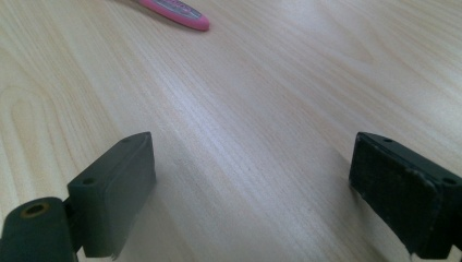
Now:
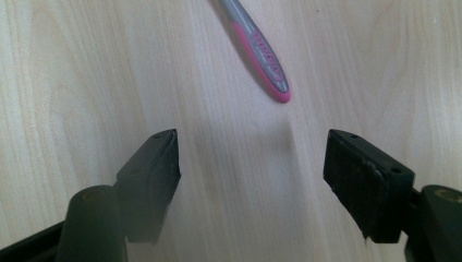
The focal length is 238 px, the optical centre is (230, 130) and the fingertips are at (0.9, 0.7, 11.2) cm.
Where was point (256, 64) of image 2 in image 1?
[168, 12]
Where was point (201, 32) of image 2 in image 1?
[123, 18]
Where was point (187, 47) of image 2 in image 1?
[114, 27]
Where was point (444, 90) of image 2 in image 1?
out of view
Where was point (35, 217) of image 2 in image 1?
out of view
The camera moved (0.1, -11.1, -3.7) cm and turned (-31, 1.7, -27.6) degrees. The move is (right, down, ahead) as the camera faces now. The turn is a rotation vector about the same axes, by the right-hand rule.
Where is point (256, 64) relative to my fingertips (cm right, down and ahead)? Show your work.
Match in image 1: (168, 12)
Lens distortion: small
With the camera's turn undone = (168, 12) rotated by (31, -1.7, 27.6) degrees = (266, -276)
Shift in y = -276 - 64 = -340 px
Pixels from centre = -276 - 130 = -406 px
Depth = (focal length * move down - pixels from centre * move ahead) / shift = (238 * (-11.1) - (-406) * (-3.7)) / (-340) = (-2641.8 - 1502.2) / (-340) = -4144 / (-340) = 12.2 cm
Right of the camera = (x - centre x) * depth / focal length = (256 - 230) * 12.2 / 238 = 1.3 cm
Down from the camera = (y - centre y) * depth / focal length = (64 - 130) * 12.2 / 238 = -3.4 cm
Offset = (right, down, depth) - fingertips = (1.3, -3.4, 12.2) - (0.9, 0.7, 11.2) = (0.4, -4.1, 1.0) cm
Would the fingertips close on that exact spot? no
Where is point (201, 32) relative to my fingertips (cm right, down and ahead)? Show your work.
Match in image 1: (123, 18)
Lens distortion: small
With the camera's turn undone = (123, 18) rotated by (31, -1.7, 27.6) degrees = (191, -314)
Shift in y = -314 - 32 = -346 px
Pixels from centre = -314 - 130 = -444 px
Depth = (focal length * move down - pixels from centre * move ahead) / shift = (238 * (-11.1) - (-444) * (-3.7)) / (-346) = (-2641.8 - 1642.8) / (-346) = -4284.6 / (-346) = 12.4 cm
Right of the camera = (x - centre x) * depth / focal length = (201 - 230) * 12.4 / 238 = -1.5 cm
Down from the camera = (y - centre y) * depth / focal length = (32 - 130) * 12.4 / 238 = -5.1 cm
Offset = (right, down, depth) - fingertips = (-1.5, -5.1, 12.4) - (0.9, 0.7, 11.2) = (-2.4, -5.8, 1.2) cm
Would the fingertips close on that exact spot? no
